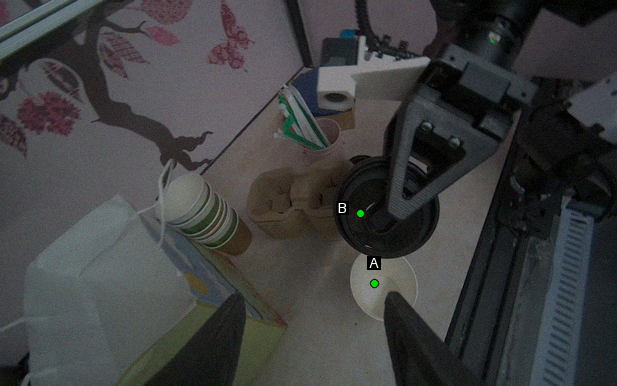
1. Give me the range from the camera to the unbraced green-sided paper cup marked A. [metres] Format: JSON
{"result_m": 0.391}
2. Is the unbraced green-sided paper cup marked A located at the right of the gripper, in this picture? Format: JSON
{"result": true}
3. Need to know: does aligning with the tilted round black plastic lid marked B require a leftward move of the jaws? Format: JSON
{"result": false}
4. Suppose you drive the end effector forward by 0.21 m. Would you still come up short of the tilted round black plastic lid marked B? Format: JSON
{"result": false}
